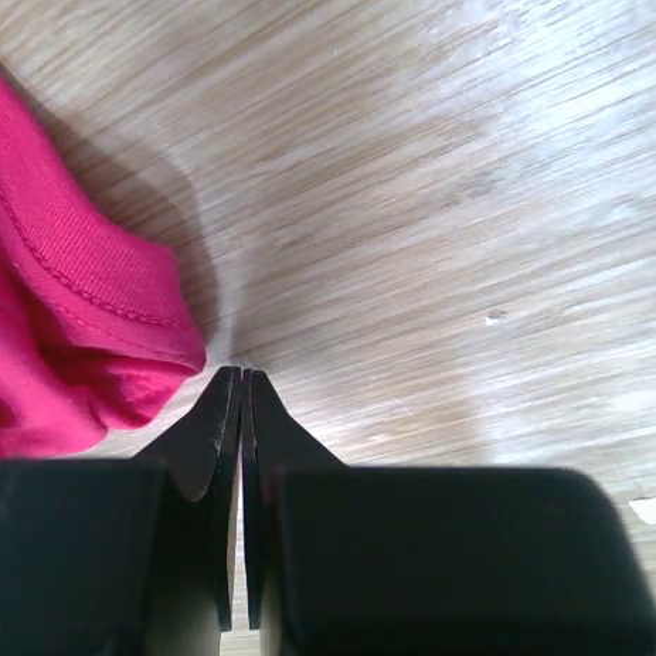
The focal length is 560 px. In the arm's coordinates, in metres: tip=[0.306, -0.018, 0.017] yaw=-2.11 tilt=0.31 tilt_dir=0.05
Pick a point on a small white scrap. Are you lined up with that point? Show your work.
Small white scrap: pixel (649, 507)
Spot straight below the gripper: (244, 366)
Offset right in the image ≈ 0.123 m
Offset up in the image ≈ -0.040 m
Image right, in the arm's axes = (cos(yaw), sin(yaw)) = (cos(-2.11), sin(-2.11)) = (-0.513, -0.858)
Image up, in the arm's axes = (-sin(yaw), cos(yaw)) = (0.858, -0.513)
Move = offset right × image right + offset up × image up = 0.123 × (-0.513, -0.858) + (-0.040) × (0.858, -0.513) = (-0.097, -0.085) m
Target = tip + move = (0.306, -0.018) + (-0.097, -0.085) = (0.209, -0.103) m
Distance to move = √((-0.097)² + (-0.085)²) = 0.129 m
Lined up (within 0.02 m)? 0.129 ≥ 0.02, so no
